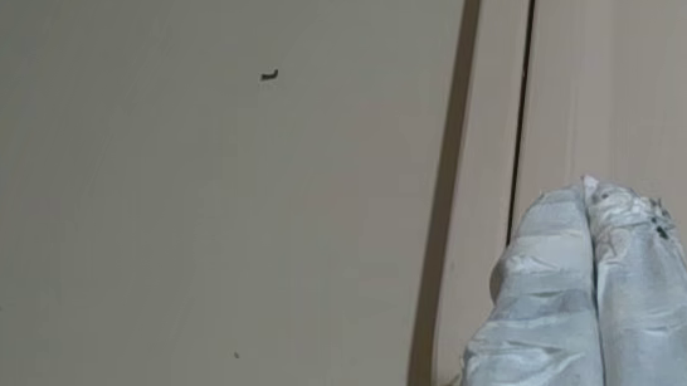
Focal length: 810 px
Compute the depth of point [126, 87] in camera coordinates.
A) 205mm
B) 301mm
B
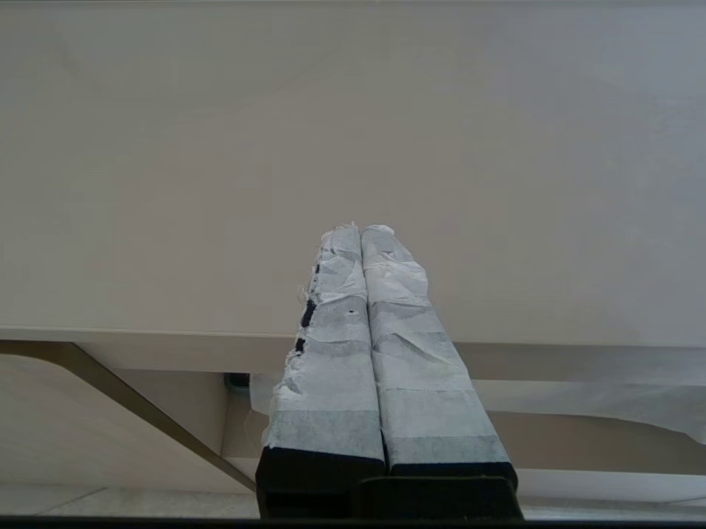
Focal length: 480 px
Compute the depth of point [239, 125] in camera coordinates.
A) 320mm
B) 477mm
A
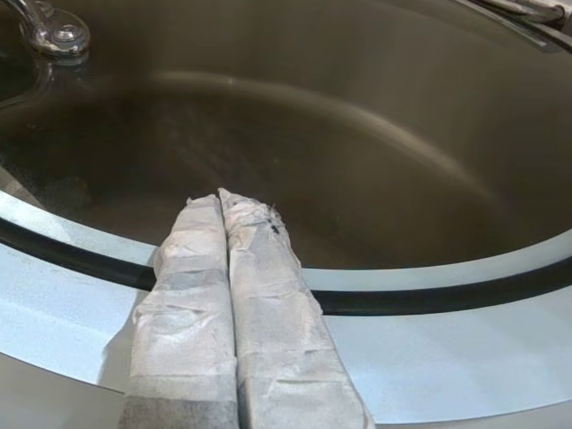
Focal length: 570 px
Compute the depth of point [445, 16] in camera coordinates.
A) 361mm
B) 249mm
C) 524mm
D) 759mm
A
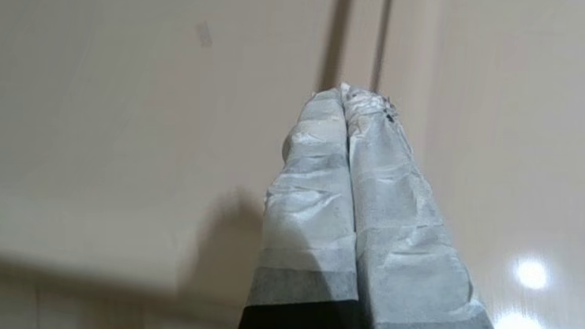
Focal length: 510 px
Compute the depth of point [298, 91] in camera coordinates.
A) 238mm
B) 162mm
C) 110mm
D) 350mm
A
